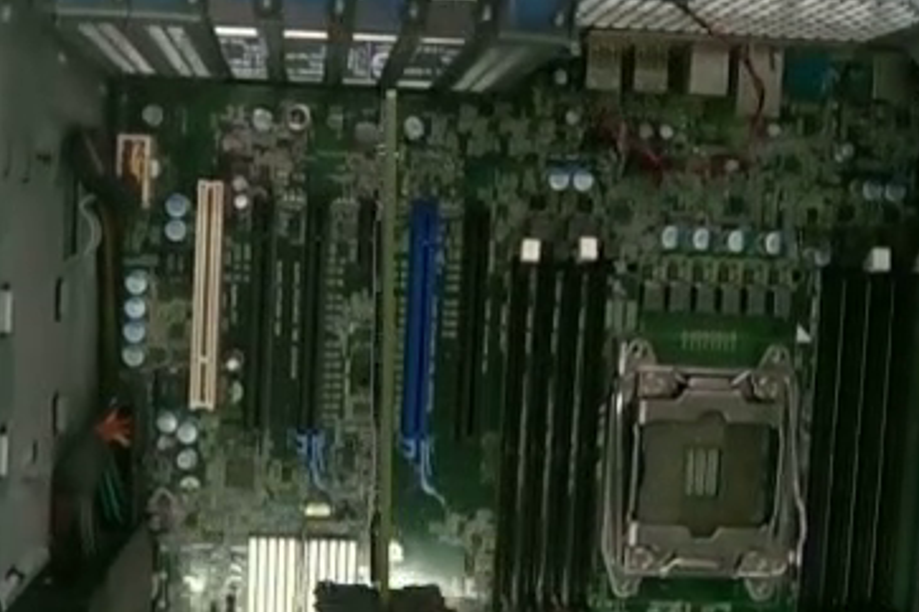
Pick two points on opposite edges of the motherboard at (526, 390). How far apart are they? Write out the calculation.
True span ≈ 30.9 cm
Opposite edges: (122, 366), (899, 413)
Span in pixels = √((899 − 122)² + (413 − 366)²) = 778 px
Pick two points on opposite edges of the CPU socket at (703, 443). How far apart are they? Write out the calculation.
True span ≈ 8.2 cm
Opposite edges: (703, 369), (703, 575)
Span in pixels = 575 − 369 = 206 px
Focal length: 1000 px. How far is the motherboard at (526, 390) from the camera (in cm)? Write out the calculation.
Depth = focal length × true span ÷ span in pixels = 1000 × 30.9 ÷ 778 = 39.7 cm
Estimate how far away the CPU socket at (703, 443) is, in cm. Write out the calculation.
Depth = focal length × true span ÷ span in pixels = 1000 × 8.2 ÷ 206 = 39.8 cm
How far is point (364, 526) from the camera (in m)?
0.39
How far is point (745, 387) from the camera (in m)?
0.39
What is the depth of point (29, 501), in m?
0.30
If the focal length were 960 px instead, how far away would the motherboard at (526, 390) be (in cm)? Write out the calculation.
Depth = focal length × true span ÷ span in pixels = 960 × 30.9 ÷ 778 = 38.1 cm
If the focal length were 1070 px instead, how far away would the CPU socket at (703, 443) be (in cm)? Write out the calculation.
Depth = focal length × true span ÷ span in pixels = 1070 × 8.2 ÷ 206 = 42.6 cm
